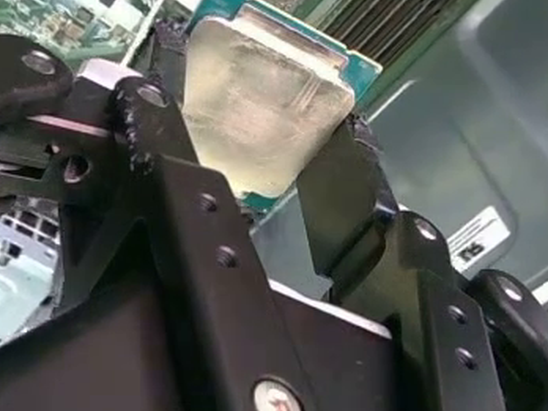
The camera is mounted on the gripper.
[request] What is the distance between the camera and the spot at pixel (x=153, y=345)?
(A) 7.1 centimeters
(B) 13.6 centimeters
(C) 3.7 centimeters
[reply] A
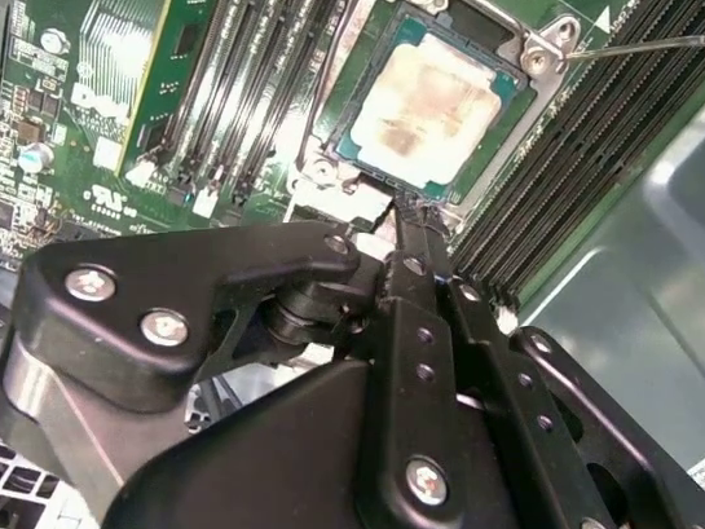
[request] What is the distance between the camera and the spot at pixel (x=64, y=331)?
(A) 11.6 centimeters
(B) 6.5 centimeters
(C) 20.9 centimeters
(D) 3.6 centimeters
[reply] B
